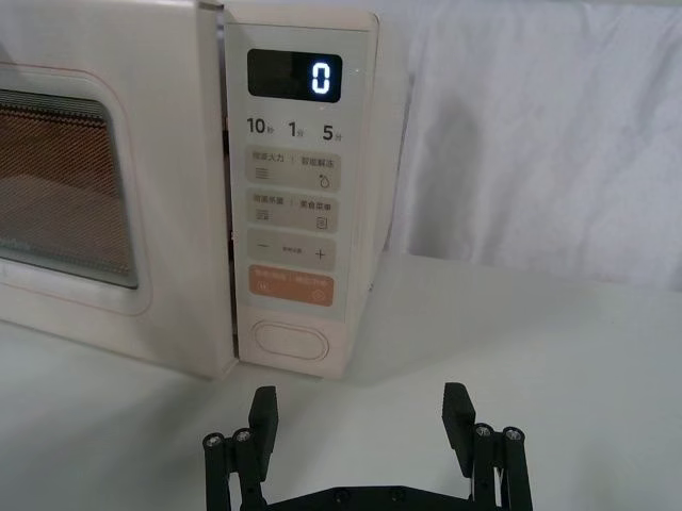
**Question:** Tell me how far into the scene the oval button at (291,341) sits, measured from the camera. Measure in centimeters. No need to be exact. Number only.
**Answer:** 30

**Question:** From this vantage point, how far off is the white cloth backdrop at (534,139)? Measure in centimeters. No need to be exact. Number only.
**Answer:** 53

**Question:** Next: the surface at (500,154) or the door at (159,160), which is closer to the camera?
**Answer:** door at (159,160)

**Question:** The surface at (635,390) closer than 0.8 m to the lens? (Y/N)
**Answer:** Y

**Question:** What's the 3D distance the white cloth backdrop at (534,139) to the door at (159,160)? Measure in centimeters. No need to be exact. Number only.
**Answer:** 46

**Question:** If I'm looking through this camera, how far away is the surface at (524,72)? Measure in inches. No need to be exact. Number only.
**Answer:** 20

